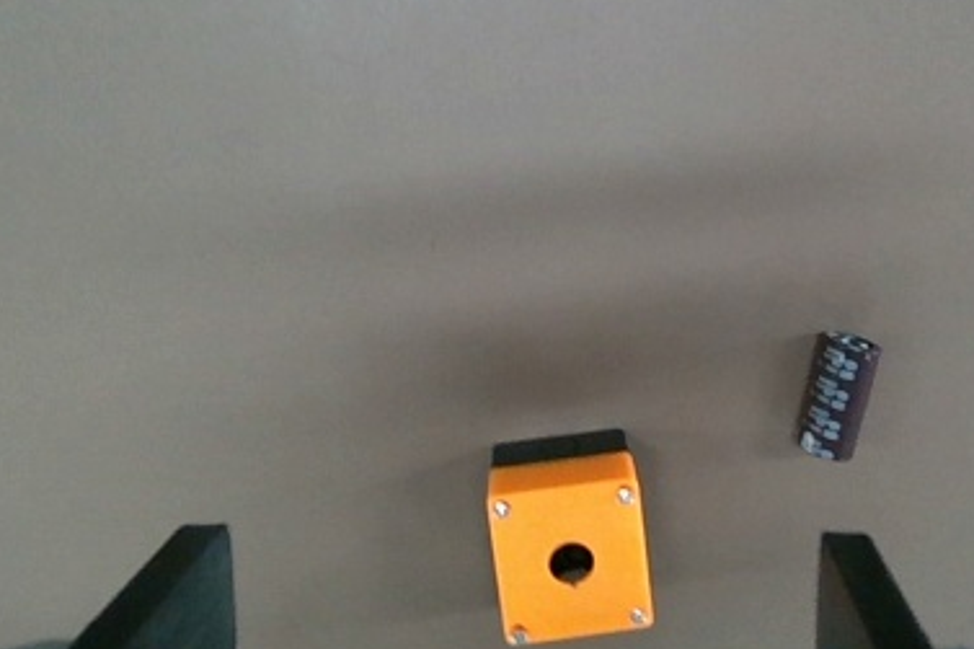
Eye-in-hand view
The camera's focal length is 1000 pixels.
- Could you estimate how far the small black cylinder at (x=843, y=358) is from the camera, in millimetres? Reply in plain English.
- About 513 millimeters from the camera.
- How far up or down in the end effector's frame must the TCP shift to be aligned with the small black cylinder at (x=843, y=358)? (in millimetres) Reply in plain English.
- Shift 65 millimeters down.
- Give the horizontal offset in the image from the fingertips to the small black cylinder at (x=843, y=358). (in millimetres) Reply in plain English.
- Looks like 139 millimeters right.
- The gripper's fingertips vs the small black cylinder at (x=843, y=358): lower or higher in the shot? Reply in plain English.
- The gripper's fingertips are lower in the shot.
